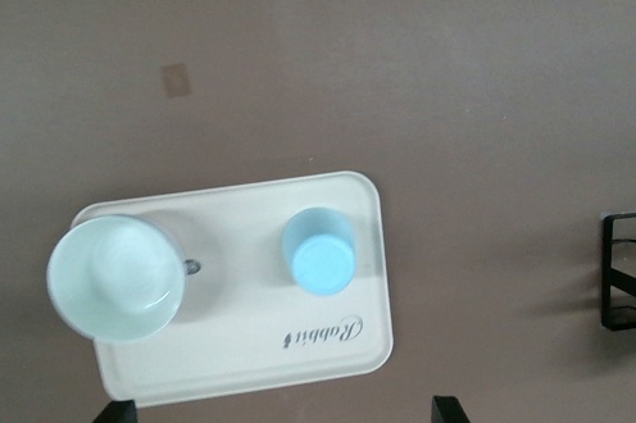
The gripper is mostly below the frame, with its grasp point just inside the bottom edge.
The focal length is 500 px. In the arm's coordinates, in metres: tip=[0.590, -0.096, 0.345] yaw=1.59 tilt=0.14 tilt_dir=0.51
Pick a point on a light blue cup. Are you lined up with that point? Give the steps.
Light blue cup: pixel (318, 236)
Where the gripper would land: (285, 209)
Offset right in the image ≈ 0.028 m
Offset up in the image ≈ -0.009 m
Image right, in the arm's axes = (cos(yaw), sin(yaw)) = (cos(1.59), sin(1.59)) = (-0.019, 1.000)
Image up, in the arm's axes = (-sin(yaw), cos(yaw)) = (-1.000, -0.019)
Move = offset right × image right + offset up × image up = 0.028 × (-0.019, 1.000) + (-0.009) × (-1.000, -0.019) = (0.008, 0.028) m
Target = tip + move = (0.590, -0.096) + (0.008, 0.028) = (0.598, -0.068) m
Distance to move = √(0.008² + 0.028²) = 0.029 m
Lined up (within 0.02 m)? 0.029 ≥ 0.02, so no
